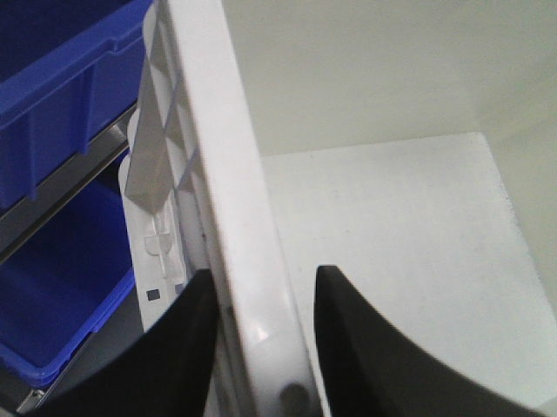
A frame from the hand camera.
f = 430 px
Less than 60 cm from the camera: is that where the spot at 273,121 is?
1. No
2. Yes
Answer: 2
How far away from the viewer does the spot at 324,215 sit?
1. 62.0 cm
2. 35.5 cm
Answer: 2
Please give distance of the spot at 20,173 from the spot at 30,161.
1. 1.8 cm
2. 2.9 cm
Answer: 2
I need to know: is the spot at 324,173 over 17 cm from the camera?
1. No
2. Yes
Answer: 2
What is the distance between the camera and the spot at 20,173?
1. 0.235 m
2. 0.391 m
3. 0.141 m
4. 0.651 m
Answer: 2
